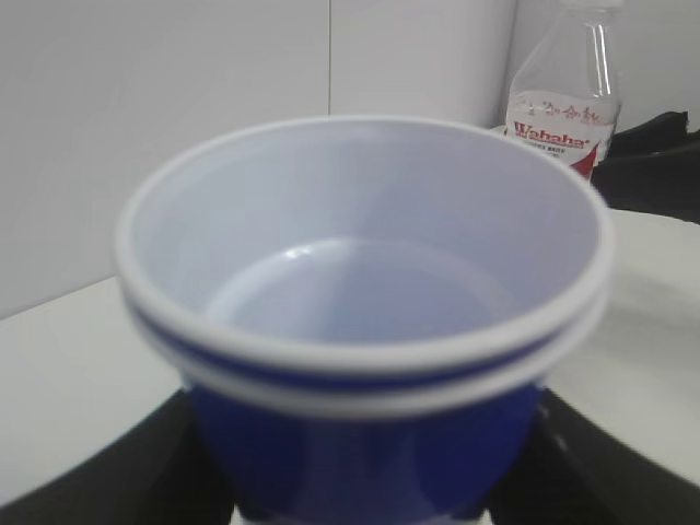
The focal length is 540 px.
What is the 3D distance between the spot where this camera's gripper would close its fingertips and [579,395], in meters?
0.269

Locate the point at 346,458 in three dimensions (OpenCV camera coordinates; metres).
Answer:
(0.000, 0.026, 0.066)

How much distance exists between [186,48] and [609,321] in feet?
1.218

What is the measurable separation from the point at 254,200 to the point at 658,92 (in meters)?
0.724

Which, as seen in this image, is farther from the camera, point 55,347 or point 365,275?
point 55,347

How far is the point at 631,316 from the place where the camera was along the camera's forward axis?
41.4cm

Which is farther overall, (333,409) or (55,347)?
(55,347)

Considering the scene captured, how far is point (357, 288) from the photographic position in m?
0.121

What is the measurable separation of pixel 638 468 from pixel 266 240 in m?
0.076

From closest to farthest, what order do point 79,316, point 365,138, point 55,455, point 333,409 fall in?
point 333,409 < point 365,138 < point 55,455 < point 79,316

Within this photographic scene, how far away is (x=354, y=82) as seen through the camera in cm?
53.9

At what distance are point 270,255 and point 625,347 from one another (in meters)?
0.347

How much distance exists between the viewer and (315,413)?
6.2cm

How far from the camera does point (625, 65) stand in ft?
2.284

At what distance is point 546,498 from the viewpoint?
3.10 inches

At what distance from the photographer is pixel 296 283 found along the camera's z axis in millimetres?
117

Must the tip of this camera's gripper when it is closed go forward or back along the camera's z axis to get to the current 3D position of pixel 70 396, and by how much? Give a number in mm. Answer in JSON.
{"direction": "forward", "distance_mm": 194}

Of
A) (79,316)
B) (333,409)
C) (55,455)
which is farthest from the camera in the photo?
(79,316)

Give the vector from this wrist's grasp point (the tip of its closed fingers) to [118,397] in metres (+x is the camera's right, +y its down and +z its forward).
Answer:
(-0.137, 0.057, 0.195)

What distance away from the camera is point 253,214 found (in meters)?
0.110

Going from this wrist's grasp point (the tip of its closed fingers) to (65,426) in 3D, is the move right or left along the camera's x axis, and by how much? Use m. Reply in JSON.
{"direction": "left", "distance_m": 0.157}

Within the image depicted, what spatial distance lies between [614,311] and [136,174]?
377 millimetres

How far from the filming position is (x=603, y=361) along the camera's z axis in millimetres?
368

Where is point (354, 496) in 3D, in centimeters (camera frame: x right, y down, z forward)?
(0.1, 3.2, 7.0)

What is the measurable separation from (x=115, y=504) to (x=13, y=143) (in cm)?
33.4

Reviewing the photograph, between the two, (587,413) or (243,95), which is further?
(243,95)

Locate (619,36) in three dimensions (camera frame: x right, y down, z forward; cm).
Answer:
(34.3, -26.4, 69.0)
